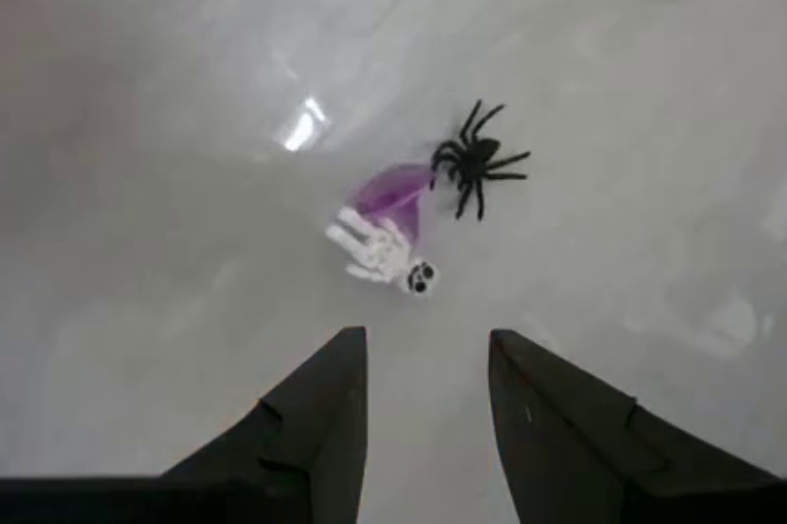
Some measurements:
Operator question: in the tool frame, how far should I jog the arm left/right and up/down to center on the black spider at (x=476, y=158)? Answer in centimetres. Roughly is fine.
The gripper should go 2 cm to the right and 2 cm up.
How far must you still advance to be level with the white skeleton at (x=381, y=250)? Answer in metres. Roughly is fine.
About 0.06 m.
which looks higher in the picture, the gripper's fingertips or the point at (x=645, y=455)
In the picture, the gripper's fingertips appear higher than the point at (x=645, y=455).
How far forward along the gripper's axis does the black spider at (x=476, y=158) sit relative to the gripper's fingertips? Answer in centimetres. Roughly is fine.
I'd say 8 cm.
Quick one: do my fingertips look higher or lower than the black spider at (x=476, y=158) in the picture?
The fingertips are lower in the picture.
